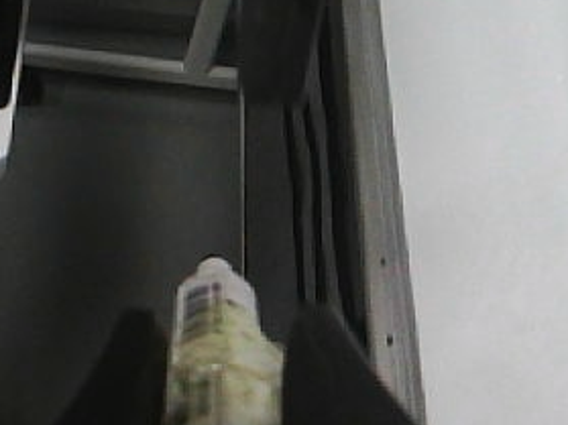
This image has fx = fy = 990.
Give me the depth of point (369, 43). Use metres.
Roughly 0.464 metres.
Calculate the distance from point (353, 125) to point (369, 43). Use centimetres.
Roughly 4.3 centimetres.
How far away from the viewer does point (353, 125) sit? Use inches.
Roughly 17.7 inches.
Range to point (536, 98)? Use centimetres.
Roughly 40.9 centimetres.
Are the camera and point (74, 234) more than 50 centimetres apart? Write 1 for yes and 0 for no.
1
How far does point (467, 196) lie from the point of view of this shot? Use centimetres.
Roughly 41.1 centimetres.
